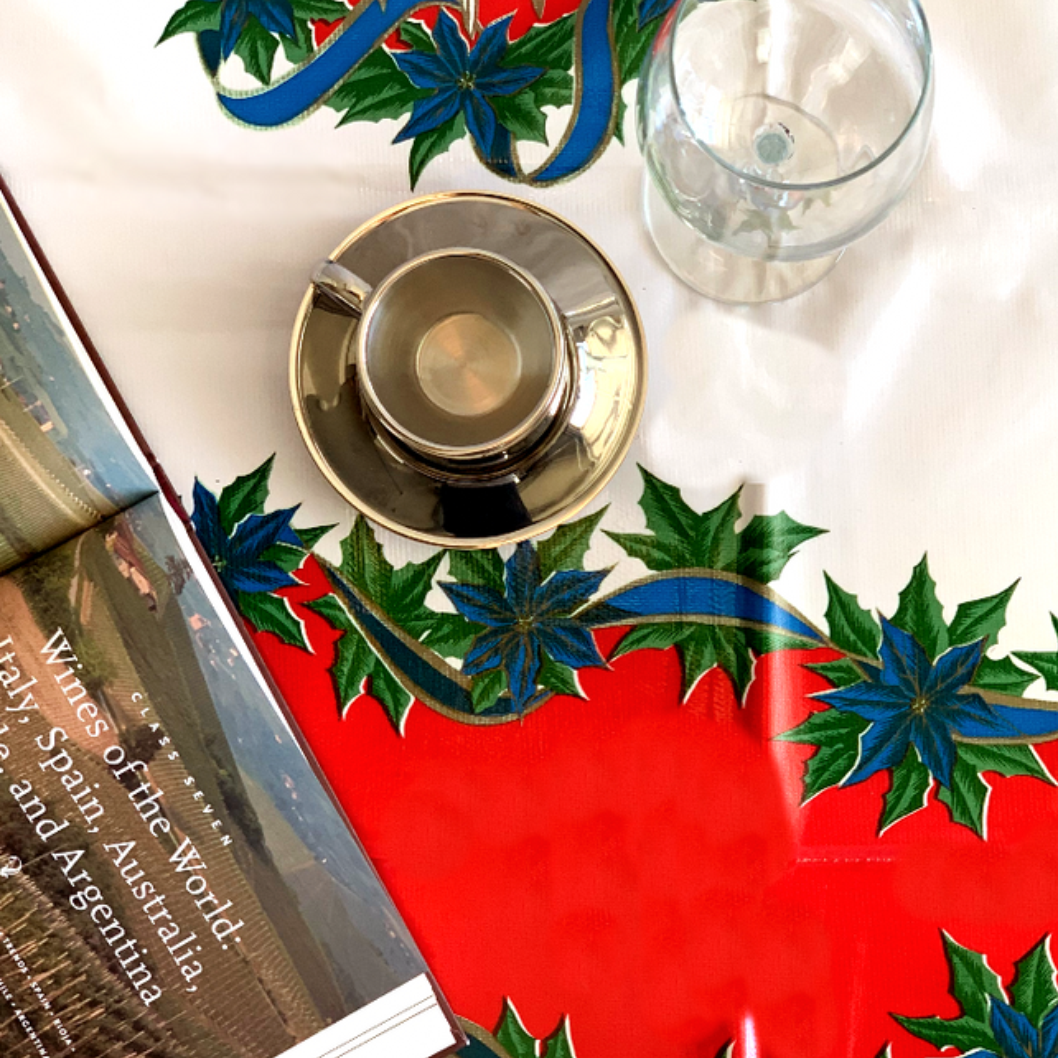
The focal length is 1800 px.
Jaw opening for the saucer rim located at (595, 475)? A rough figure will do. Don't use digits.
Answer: One hundred eight millimetres.
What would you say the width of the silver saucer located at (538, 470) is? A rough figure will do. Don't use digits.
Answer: One hundred seven millimetres.
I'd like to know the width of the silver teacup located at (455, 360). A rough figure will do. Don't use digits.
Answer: Sixty-five millimetres.
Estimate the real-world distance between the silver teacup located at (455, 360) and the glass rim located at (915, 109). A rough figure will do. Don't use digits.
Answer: One hundred fifty-two millimetres.
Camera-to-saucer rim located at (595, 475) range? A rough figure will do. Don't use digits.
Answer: Five hundred forty millimetres.
